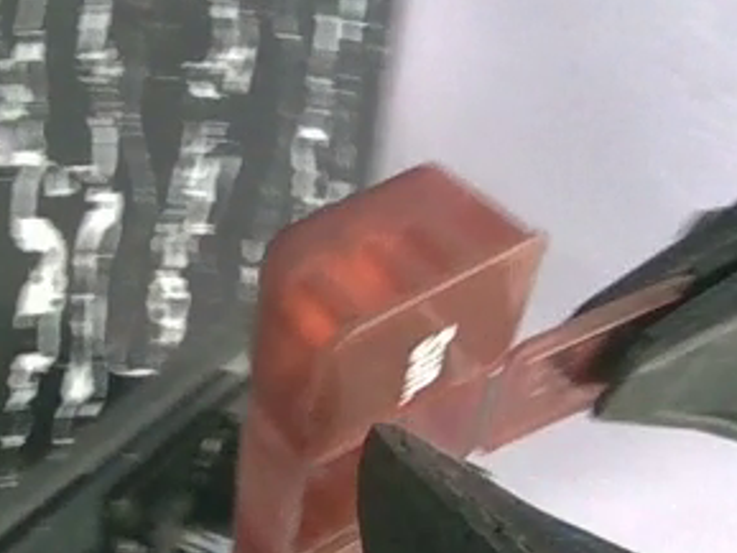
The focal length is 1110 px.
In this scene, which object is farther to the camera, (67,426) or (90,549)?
(90,549)

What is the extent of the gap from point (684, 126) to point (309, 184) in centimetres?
24.4

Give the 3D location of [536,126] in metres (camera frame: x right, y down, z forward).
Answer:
(0.106, -0.099, 0.776)

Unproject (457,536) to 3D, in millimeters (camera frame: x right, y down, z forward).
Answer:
(8, 26, 115)

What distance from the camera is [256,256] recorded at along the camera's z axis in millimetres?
608

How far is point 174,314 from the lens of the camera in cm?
53.2

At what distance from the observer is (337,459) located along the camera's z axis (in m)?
0.16

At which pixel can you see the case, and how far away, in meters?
[373,380], 0.154 meters

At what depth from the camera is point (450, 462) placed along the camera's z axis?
0.13 m

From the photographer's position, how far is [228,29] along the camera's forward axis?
503mm

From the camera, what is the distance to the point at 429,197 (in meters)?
0.16

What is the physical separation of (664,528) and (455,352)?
727 mm

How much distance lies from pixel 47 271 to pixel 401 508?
12.17 inches

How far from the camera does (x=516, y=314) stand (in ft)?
0.55

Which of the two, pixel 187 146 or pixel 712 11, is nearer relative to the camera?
pixel 187 146

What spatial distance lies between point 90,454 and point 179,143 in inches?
5.78

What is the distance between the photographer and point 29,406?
428 mm

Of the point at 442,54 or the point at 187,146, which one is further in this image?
the point at 442,54
